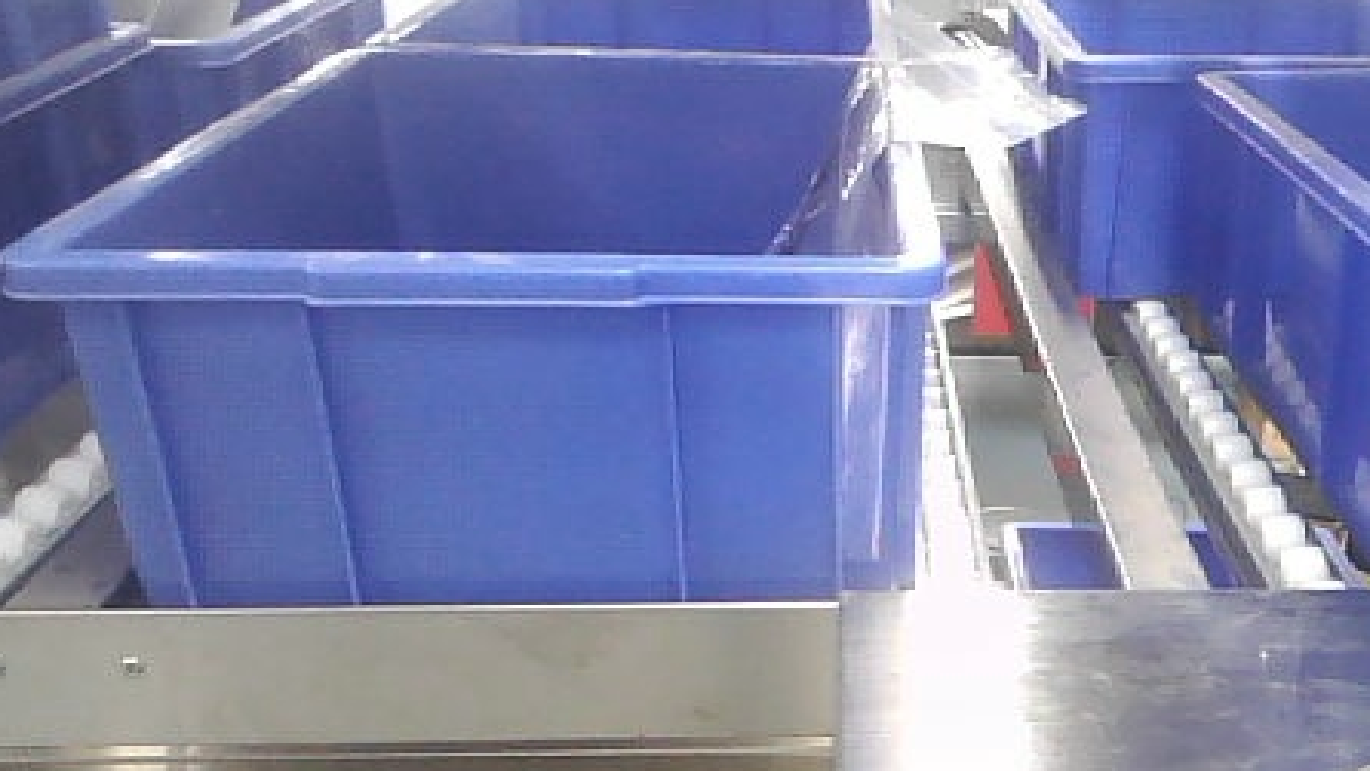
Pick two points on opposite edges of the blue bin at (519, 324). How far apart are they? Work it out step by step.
True size ~ 31.9 cm
Edges: (72, 330), (923, 320)
Size in pixels = sqrt((923 - 72)**2 + (330 - 320)**2) = 851 px
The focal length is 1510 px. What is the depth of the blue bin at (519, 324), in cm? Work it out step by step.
Depth = focal length * true size / size in pixels = 1510 * 31.9 / 851 = 56.6 cm
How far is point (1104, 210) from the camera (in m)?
1.05
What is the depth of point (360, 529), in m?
0.61
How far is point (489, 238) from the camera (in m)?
1.00
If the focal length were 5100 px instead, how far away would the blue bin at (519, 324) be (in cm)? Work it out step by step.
Depth = focal length * true size / size in pixels = 5100 * 31.9 / 851 = 191.2 cm
